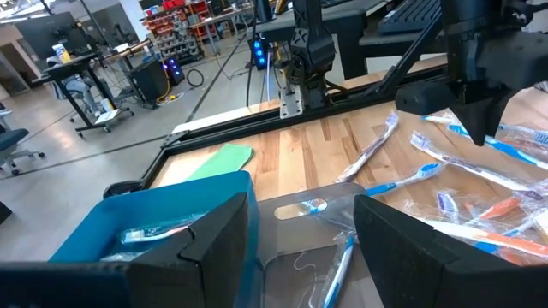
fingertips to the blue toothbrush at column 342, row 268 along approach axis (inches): 5.1
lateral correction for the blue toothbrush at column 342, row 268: right
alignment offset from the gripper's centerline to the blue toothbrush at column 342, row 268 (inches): right by 2.2, down by 5.8
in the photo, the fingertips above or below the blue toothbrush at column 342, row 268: above
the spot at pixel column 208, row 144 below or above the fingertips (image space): above
